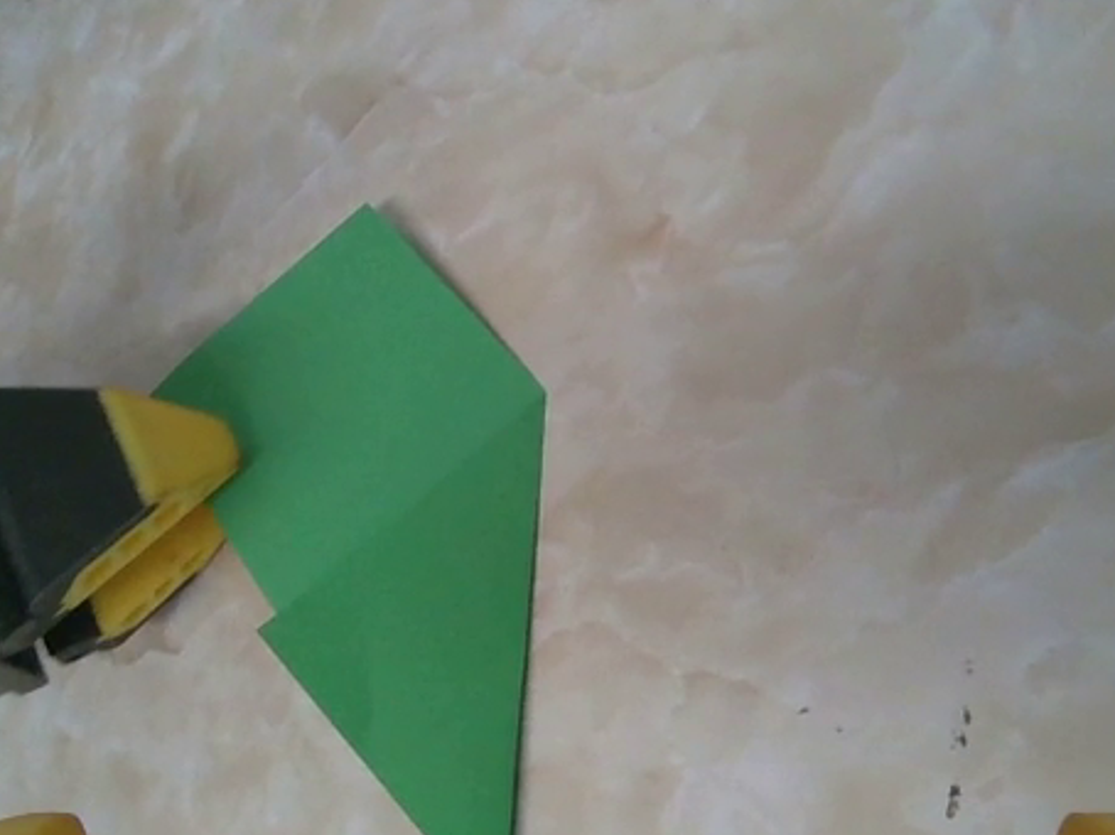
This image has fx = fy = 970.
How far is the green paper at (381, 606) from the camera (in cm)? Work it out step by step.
True span ≈ 8.1 cm
Opposite edges: (295, 673), (539, 484)
Apparent span = √((539 − 295)² + (673 − 484)²) = 309 px
Distance from the camera = focal length × true span ÷ apparent span = 970 × 8.1 ÷ 309 = 25.4 cm
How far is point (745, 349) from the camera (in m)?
0.230
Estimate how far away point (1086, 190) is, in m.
0.195
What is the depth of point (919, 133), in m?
0.218
